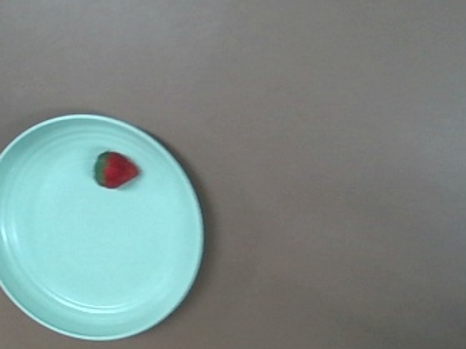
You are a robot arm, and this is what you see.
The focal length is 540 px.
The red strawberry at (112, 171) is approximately 3.1 cm in width.
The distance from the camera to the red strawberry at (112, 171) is 43.9 cm.
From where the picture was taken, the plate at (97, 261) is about 48.5 cm away.
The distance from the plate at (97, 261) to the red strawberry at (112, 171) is 9.3 cm.
